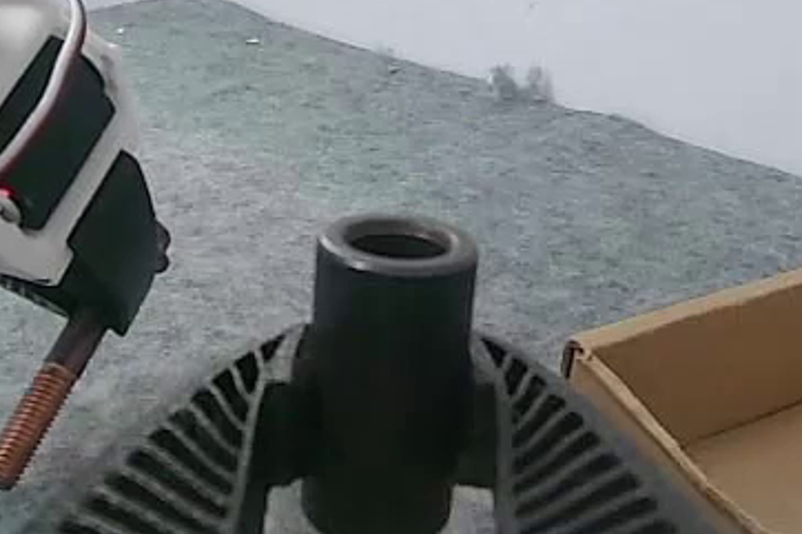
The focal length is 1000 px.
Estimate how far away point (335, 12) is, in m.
0.70
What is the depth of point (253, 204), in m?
0.43
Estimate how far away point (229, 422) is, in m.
0.10
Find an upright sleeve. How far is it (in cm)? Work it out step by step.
Pixel: (391, 282)
Endpoints: (302, 378), (470, 386)
Size in the image = √((470 − 302)² + (386 − 378)²) = 168 px
Actual size ≈ 1.9 cm
Depth = focal length × actual size ÷ size in the image = 1000 × 1.9 ÷ 168 = 11.3 cm
